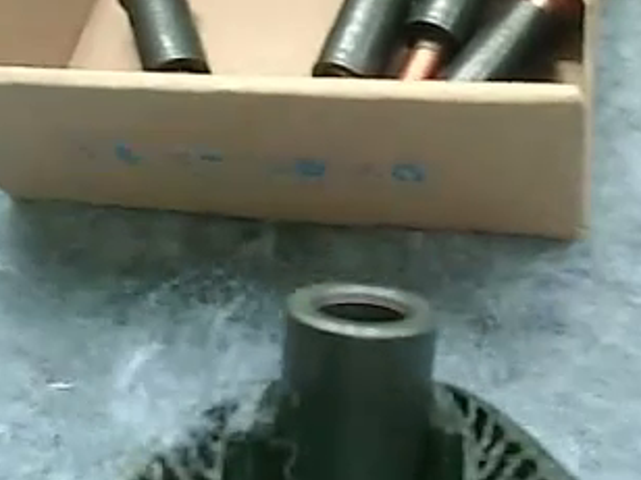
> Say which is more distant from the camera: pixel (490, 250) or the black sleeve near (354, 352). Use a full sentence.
Between pixel (490, 250) and the black sleeve near (354, 352), the object deeper in the scene is pixel (490, 250).
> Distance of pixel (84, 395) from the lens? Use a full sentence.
Pixel (84, 395) has a depth from the camera of 225 mm.
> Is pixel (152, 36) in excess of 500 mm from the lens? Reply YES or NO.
NO
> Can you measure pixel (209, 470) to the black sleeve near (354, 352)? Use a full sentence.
Going straight from pixel (209, 470) to the black sleeve near (354, 352) covers 21 mm.
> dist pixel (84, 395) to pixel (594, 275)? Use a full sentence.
Measured in 3D, the distance from pixel (84, 395) to pixel (594, 275) is 122 mm.
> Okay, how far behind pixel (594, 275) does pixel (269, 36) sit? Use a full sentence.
Behind pixel (594, 275), at a greater camera distance, sits pixel (269, 36), by 58 mm.
